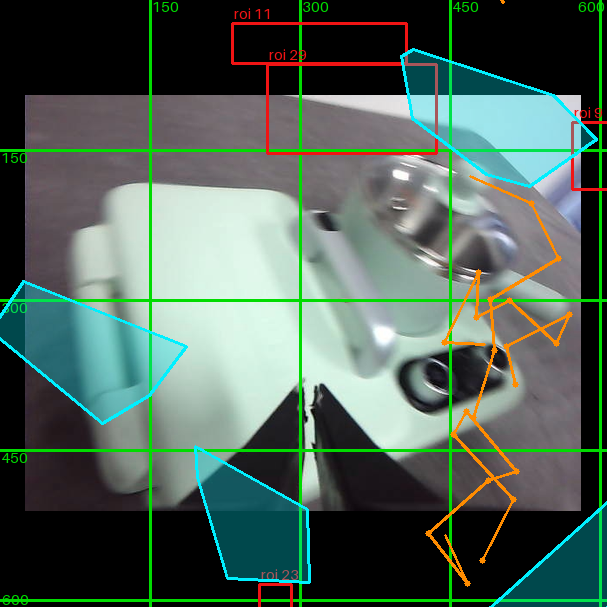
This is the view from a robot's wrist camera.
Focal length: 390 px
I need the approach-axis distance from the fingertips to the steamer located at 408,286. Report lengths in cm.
Around 20.0 centimetres
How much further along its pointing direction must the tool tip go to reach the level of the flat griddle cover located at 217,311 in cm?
Around 14.0 centimetres
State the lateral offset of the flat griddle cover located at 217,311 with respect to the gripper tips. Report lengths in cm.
Left by 6.3 centimetres
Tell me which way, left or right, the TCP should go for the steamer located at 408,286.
Right
